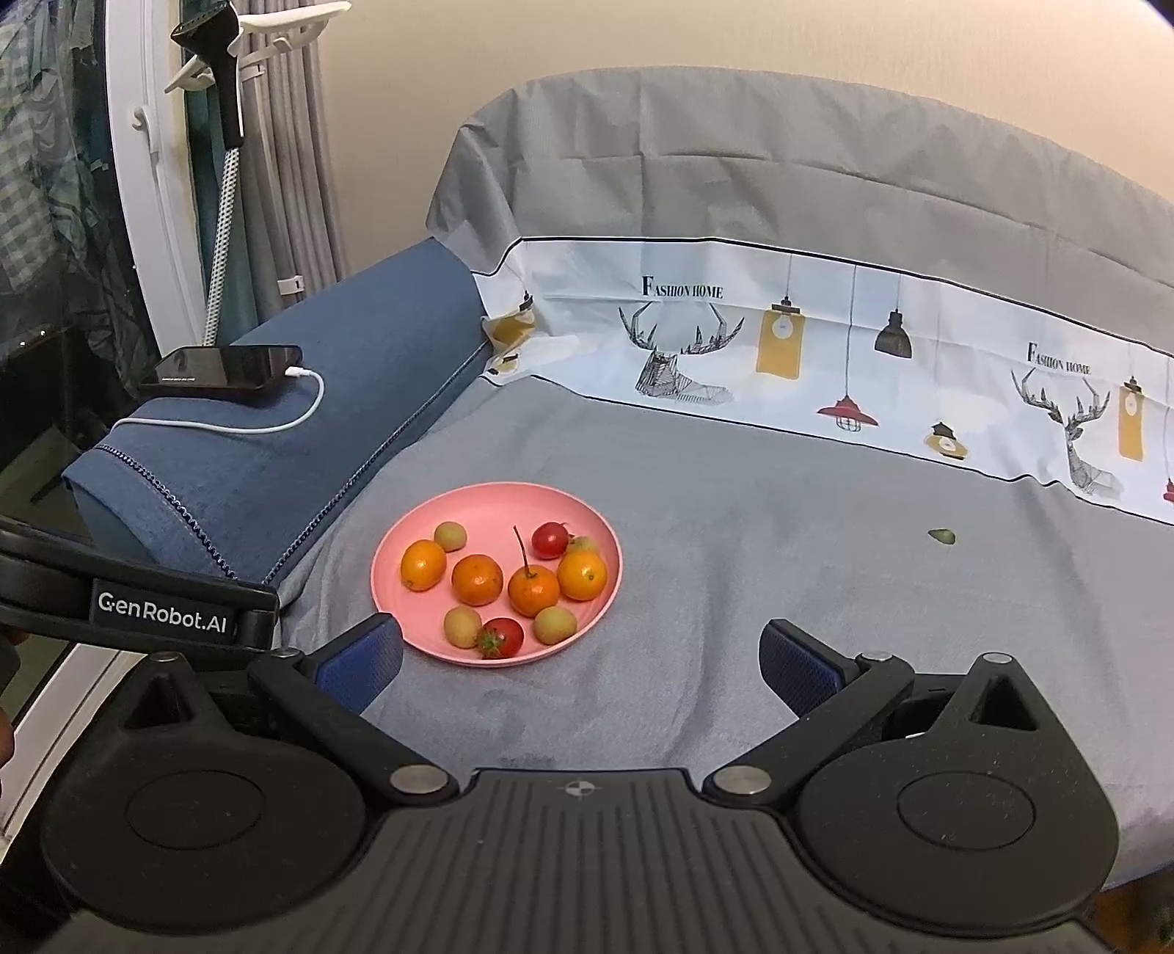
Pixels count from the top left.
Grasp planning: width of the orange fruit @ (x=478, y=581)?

4.0 cm

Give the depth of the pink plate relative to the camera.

49.4 cm

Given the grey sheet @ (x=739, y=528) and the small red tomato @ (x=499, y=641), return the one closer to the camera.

the small red tomato

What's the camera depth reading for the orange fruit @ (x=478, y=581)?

40.2 cm

